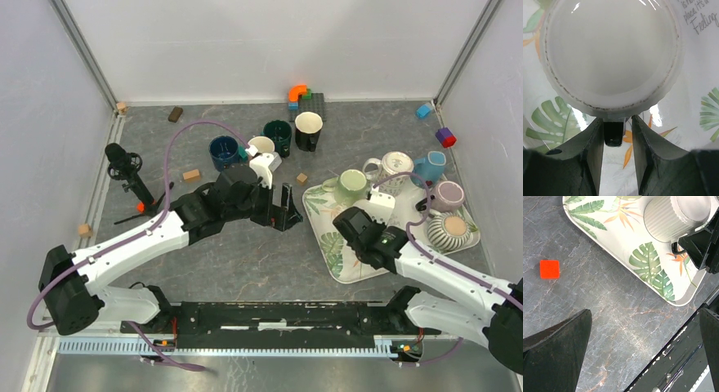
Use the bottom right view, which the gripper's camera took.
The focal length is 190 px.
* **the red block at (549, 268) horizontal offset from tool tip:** Left: 13.8 cm
